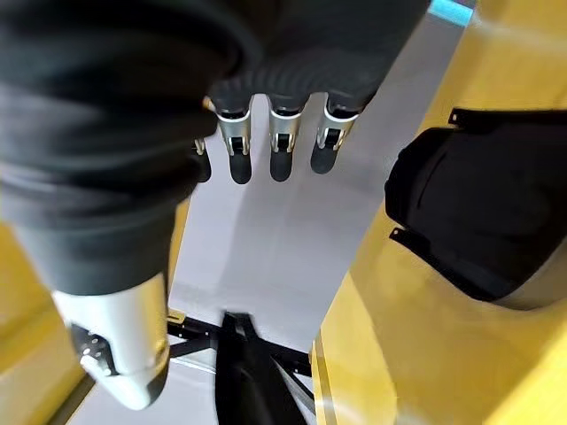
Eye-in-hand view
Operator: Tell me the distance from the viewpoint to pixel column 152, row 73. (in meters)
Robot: 0.047 m.
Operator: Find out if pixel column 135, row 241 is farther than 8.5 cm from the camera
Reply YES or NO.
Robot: NO.
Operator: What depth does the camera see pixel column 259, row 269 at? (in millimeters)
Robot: 800 mm.
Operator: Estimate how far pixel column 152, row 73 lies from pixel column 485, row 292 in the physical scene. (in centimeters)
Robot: 22.3 cm.
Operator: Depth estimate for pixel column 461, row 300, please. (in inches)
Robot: 8.7 in.
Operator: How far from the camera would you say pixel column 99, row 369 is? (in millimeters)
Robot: 75 mm.
